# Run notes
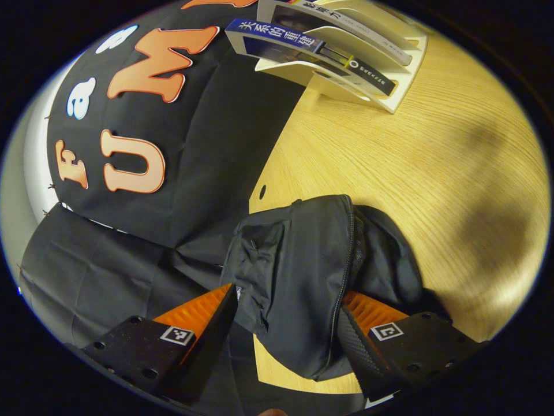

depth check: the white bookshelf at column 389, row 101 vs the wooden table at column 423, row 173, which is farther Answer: the white bookshelf
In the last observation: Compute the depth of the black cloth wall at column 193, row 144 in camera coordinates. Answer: 61.3 cm
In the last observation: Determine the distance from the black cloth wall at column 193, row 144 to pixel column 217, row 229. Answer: 56.7 cm
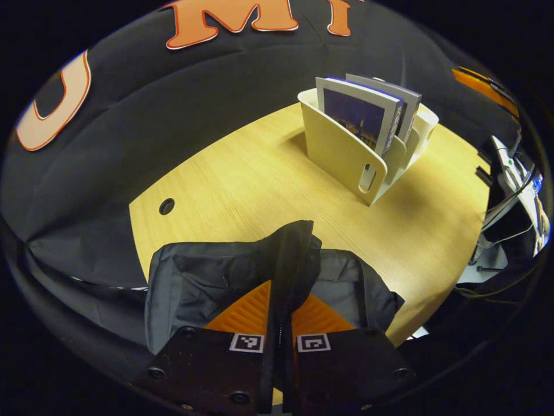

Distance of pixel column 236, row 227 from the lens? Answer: 39.3 cm
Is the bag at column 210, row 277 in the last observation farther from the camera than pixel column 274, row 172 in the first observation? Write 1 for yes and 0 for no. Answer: 0
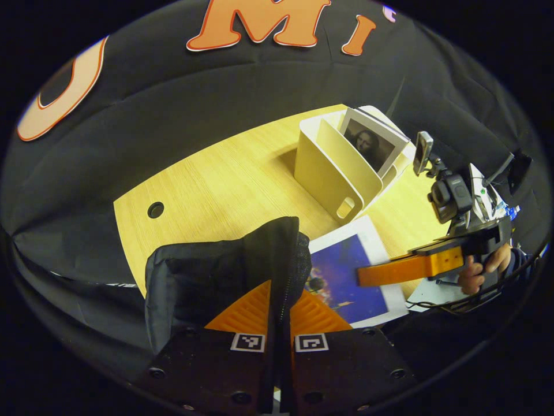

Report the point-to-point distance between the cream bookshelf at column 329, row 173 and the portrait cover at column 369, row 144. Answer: 14.4 cm
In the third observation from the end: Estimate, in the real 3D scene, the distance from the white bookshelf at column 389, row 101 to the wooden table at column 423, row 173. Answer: 13.9 cm
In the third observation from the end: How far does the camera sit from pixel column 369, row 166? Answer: 22.4 cm
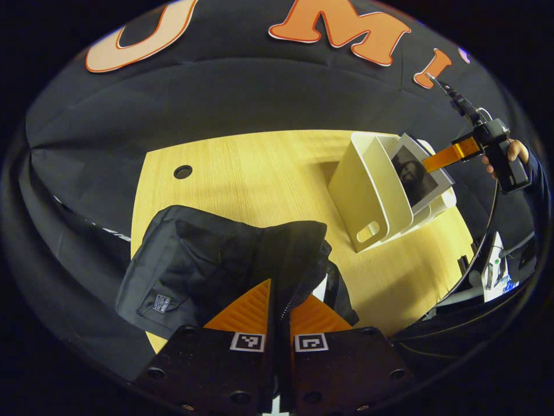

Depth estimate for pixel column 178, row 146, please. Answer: 55.2 cm
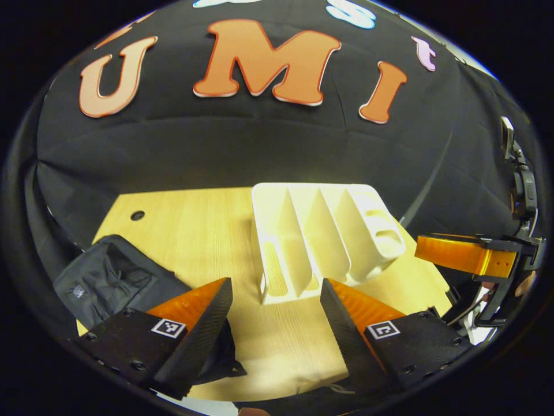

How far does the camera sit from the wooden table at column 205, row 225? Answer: 54.3 cm
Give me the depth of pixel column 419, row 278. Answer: 43.8 cm
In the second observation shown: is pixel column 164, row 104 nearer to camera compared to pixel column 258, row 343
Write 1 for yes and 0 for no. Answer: 0
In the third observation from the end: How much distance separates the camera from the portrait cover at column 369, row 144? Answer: 38.6 cm
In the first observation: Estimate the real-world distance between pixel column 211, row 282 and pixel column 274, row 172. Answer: 67.6 cm
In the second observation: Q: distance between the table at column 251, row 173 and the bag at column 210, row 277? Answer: 30.8 cm
